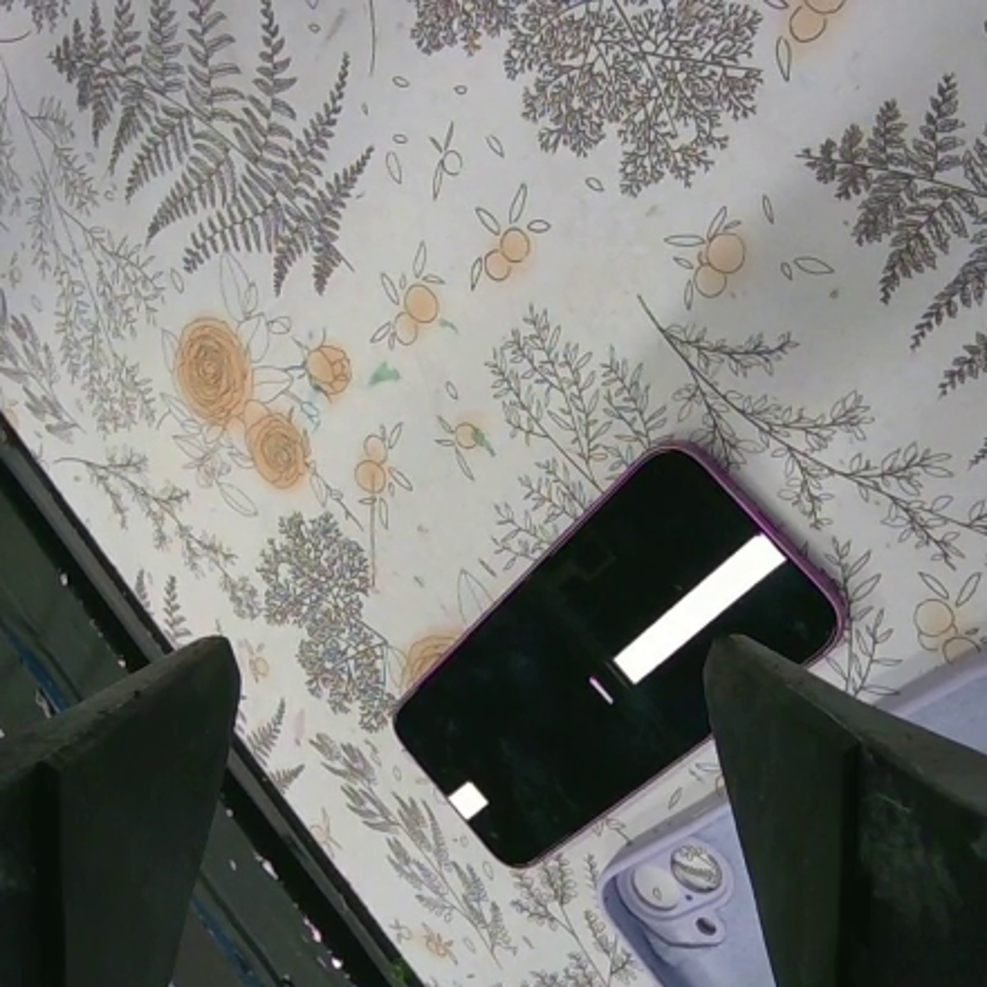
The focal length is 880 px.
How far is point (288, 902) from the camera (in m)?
0.379
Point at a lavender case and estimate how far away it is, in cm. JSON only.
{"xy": [678, 898], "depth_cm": 27.2}
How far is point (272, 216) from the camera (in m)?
0.295
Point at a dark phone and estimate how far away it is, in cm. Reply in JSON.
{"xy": [568, 696], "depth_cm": 26.8}
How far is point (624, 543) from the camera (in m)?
0.248
